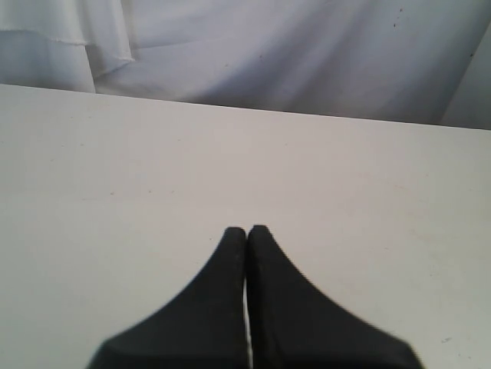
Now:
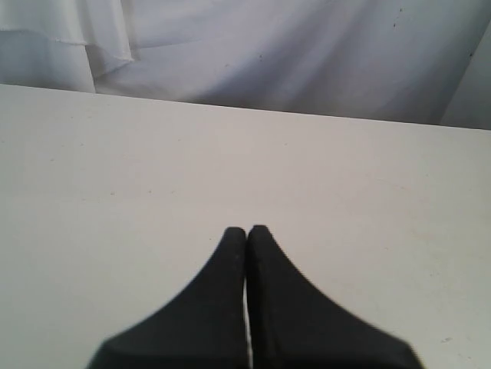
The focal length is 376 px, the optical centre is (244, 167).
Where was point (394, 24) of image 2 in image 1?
[394, 24]
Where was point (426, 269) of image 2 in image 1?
[426, 269]
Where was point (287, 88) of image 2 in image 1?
[287, 88]
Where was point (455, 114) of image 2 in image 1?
[455, 114]
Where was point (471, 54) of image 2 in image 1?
[471, 54]
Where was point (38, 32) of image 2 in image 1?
[38, 32]
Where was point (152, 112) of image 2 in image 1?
[152, 112]
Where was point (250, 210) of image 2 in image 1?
[250, 210]
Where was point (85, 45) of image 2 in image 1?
[85, 45]
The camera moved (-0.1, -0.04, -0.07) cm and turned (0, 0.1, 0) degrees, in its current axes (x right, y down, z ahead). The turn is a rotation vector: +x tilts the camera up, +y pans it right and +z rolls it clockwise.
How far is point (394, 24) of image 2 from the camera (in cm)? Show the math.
Match in image 1: (394, 24)
Lens distortion: small
With the camera's turn undone = (394, 24) rotated by (0, -0.1, 0) degrees = (393, 24)
Shift in x = 393 - 394 = -1 px, too small to triangulate
Estimated depth ≈ 82.1 cm
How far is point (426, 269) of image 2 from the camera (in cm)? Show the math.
Match in image 1: (426, 269)
Lens distortion: small
With the camera's turn undone = (426, 269) rotated by (0, -0.1, 0) degrees = (425, 269)
Shift in x = 425 - 426 = -1 px, too small to triangulate
Estimated depth ≈ 38.4 cm
